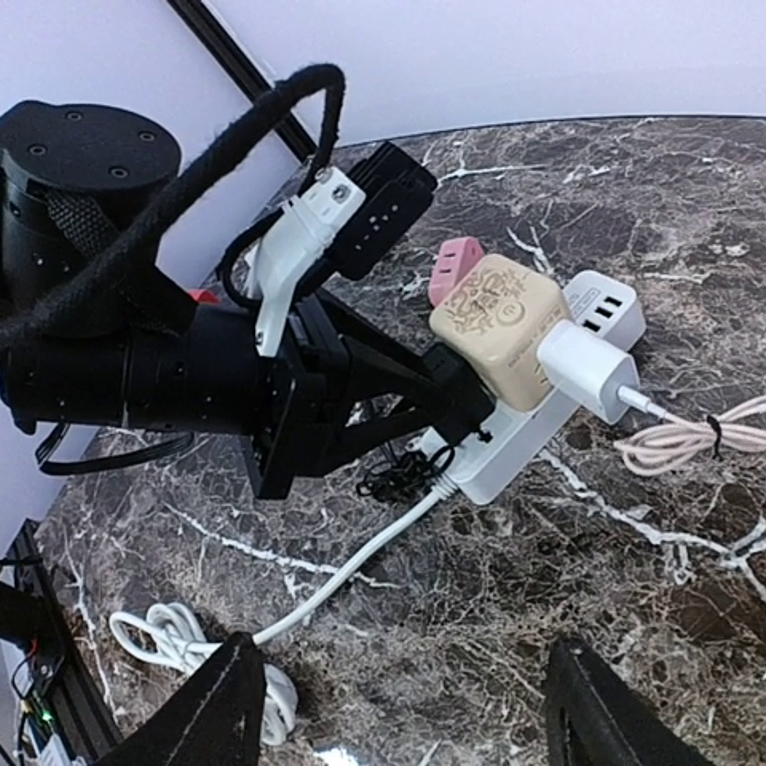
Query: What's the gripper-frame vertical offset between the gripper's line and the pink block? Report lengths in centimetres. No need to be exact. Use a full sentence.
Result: From the hand camera's perspective, the pink block is offset from the gripper centerline by 2 cm up.
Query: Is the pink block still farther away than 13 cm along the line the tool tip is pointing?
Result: yes
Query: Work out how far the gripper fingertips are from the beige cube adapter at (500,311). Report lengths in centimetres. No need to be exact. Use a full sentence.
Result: From the fingertips, the distance to the beige cube adapter at (500,311) comes to 20 cm.
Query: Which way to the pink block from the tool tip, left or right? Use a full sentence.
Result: Relative to my fingers, the pink block is on my right.
